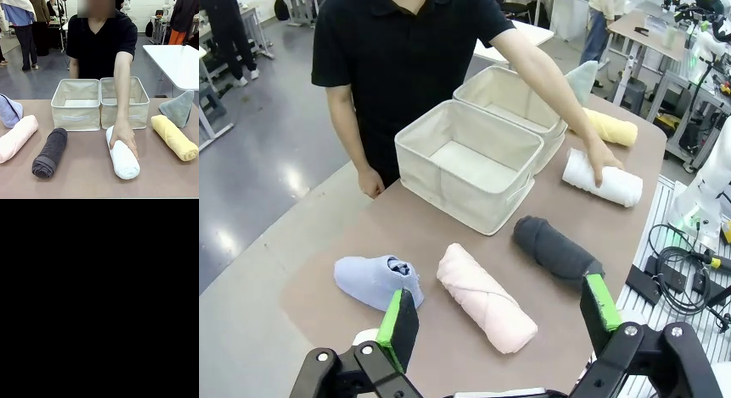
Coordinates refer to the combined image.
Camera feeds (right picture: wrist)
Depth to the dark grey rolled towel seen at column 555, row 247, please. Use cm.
about 57.6 centimetres
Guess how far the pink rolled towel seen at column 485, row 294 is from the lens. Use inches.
about 20.1 inches
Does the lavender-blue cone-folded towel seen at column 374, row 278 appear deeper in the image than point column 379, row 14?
no
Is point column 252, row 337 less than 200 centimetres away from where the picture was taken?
yes
